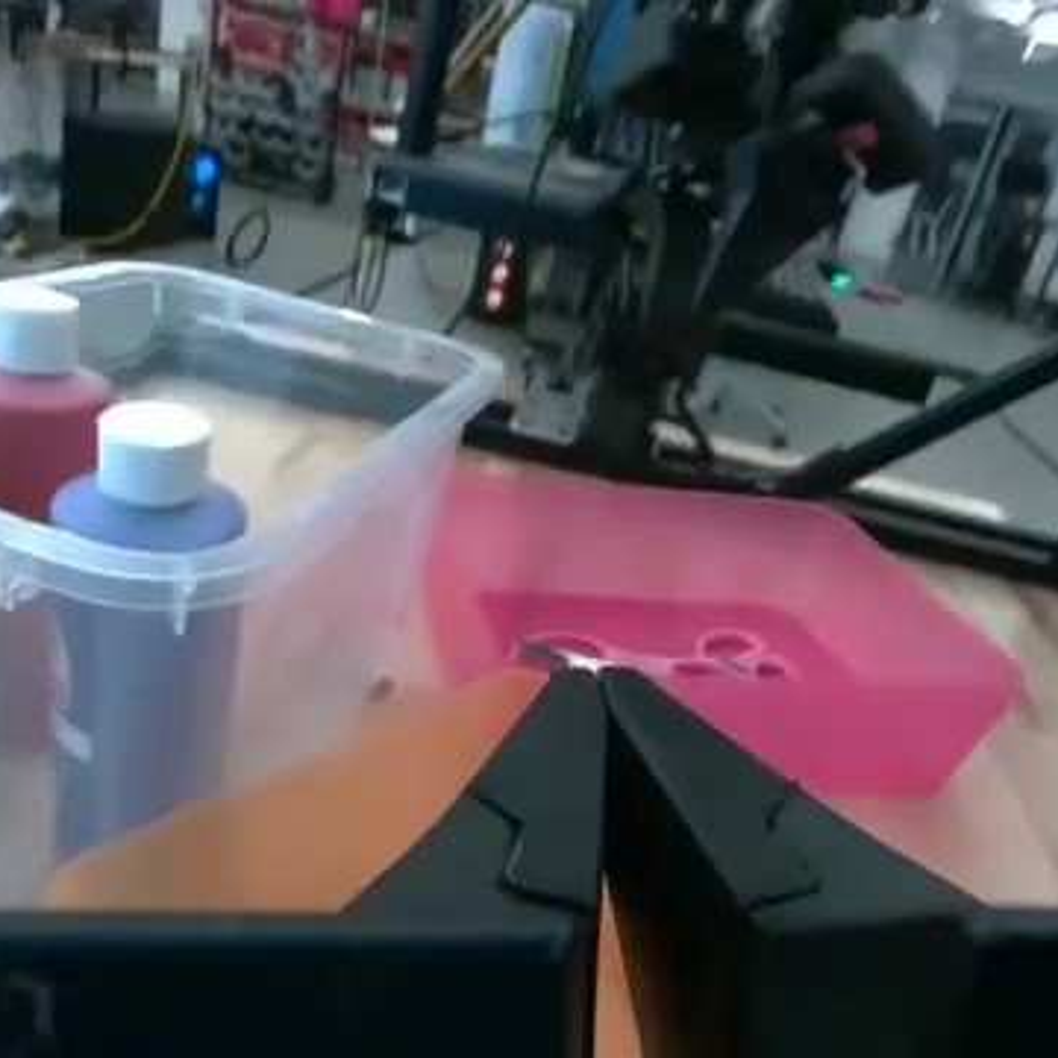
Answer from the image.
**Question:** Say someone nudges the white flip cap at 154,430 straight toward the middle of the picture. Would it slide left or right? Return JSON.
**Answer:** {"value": "right"}

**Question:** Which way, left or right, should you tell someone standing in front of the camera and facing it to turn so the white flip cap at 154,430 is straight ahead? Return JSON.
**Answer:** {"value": "right"}

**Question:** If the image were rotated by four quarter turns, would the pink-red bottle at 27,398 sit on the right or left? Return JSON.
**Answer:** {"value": "left"}

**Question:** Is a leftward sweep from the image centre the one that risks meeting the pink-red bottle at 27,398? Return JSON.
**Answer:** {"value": "yes"}

